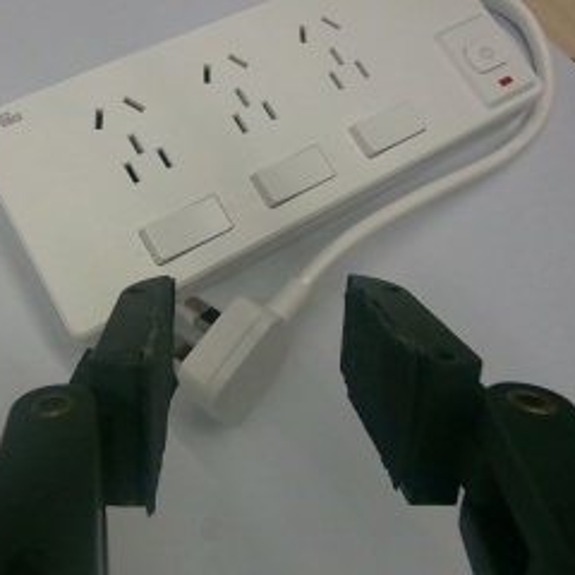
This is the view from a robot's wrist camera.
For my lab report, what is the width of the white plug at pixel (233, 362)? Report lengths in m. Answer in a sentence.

For the white plug at pixel (233, 362), the width is 0.035 m.

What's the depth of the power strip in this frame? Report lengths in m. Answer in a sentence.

The camera sees the power strip at a depth of 0.179 m.

